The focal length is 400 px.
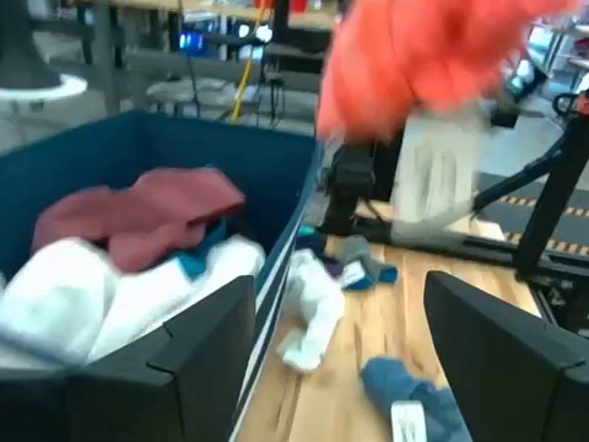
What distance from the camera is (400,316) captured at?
61.4cm

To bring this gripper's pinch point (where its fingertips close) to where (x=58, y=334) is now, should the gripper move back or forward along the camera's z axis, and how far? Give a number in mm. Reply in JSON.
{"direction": "forward", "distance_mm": 199}

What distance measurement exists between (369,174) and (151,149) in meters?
0.372

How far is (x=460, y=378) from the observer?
0.086 m

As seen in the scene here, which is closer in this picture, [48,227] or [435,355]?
[48,227]

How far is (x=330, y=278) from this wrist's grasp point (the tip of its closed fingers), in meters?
0.562

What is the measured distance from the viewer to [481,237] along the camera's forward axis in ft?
2.649

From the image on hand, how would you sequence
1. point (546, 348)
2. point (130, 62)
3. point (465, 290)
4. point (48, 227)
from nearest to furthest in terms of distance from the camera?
point (546, 348) < point (465, 290) < point (48, 227) < point (130, 62)

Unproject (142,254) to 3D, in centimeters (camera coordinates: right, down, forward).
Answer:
(-14.5, 3.2, 38.5)

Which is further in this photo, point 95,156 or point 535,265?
point 535,265

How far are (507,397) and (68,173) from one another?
0.495m

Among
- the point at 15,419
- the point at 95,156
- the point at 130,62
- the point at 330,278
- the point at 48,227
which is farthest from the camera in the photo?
the point at 130,62

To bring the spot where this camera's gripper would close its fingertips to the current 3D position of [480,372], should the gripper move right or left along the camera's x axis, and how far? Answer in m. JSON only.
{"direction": "right", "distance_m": 0.023}

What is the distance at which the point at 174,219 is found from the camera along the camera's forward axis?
0.403 m

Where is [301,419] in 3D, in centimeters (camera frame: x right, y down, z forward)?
(0.8, 22.6, 44.9)

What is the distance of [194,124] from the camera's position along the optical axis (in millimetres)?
526

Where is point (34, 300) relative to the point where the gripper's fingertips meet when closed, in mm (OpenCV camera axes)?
(-215, 41, 203)

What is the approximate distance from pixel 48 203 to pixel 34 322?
0.174 meters

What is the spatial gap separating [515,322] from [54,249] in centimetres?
38.6

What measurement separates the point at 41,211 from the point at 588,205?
332.1cm

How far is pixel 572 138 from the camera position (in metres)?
0.620

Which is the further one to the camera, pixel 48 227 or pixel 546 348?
pixel 48 227

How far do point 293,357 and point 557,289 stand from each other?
56.3cm

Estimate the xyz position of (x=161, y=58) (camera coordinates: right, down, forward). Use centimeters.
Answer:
(-81.2, -99.4, 245.7)

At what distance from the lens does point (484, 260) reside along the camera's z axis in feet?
2.478

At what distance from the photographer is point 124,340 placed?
1.045 feet

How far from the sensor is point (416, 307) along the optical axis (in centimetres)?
63.5
